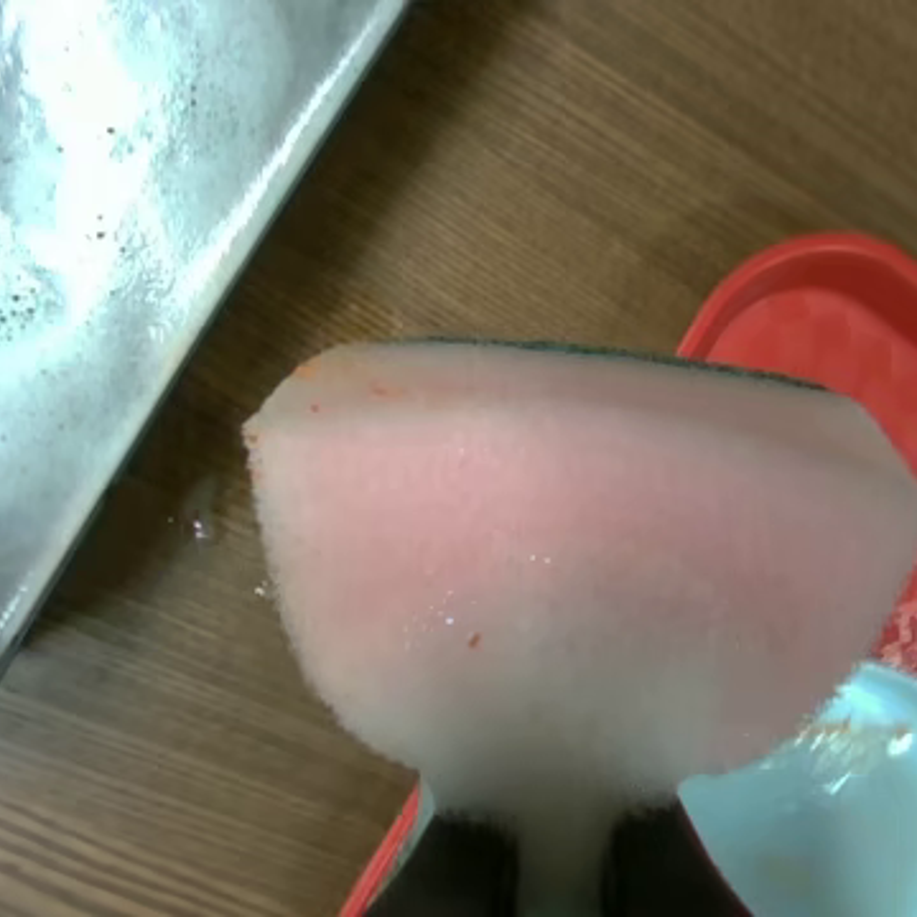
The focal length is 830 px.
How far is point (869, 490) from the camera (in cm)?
7.9
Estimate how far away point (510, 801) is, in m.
0.071
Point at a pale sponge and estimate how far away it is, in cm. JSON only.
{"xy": [597, 538], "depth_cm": 7.1}
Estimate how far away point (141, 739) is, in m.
0.227
